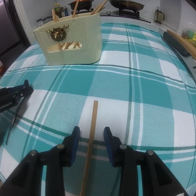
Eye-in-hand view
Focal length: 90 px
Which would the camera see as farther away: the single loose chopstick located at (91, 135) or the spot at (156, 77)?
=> spot at (156, 77)
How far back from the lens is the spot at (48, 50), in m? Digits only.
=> 0.191
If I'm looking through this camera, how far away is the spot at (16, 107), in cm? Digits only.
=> 16.8
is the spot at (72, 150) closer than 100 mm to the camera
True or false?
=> true
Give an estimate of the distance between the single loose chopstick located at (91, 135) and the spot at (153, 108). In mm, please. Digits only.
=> 120
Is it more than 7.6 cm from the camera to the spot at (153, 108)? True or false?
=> true
